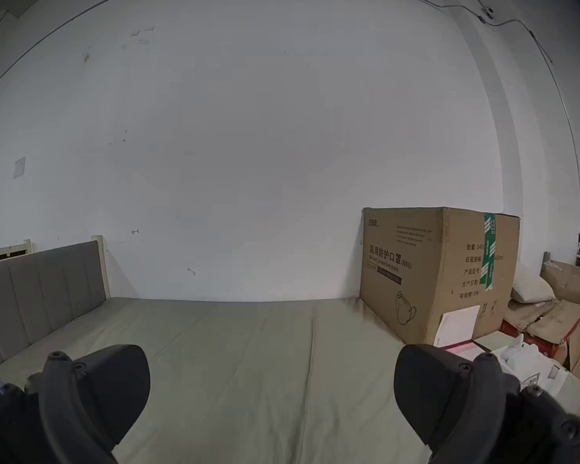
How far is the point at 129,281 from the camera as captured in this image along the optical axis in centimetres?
103.7

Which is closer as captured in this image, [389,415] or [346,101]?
[389,415]

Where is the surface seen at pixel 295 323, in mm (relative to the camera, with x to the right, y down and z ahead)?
(29, 384, 888)

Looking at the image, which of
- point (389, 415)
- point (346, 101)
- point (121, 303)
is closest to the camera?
point (389, 415)

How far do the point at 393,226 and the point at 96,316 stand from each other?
4.702 feet

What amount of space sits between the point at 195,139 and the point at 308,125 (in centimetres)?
59.9

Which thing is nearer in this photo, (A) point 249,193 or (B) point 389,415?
(B) point 389,415

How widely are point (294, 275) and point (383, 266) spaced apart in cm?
45.7

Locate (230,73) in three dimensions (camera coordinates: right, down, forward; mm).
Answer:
(-313, -906, 1024)

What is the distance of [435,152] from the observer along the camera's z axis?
118.0cm

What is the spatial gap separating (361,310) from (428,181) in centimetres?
87.1

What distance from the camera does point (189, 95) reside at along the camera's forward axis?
1.006 meters

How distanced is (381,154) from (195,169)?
3.321 feet

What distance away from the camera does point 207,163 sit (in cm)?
105.5

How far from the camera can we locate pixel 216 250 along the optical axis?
109.4 centimetres

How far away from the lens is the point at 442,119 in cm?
117.1

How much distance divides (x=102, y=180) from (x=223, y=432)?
1376 millimetres

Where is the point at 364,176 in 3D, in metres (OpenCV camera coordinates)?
(0.407, -0.300, 1.150)

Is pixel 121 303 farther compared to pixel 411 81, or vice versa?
pixel 411 81

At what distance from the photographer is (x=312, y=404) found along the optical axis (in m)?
0.432

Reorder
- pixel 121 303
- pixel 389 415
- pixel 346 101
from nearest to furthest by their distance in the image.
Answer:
pixel 389 415, pixel 121 303, pixel 346 101

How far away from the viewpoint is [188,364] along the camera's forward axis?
553 mm

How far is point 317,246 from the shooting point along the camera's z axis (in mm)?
1155
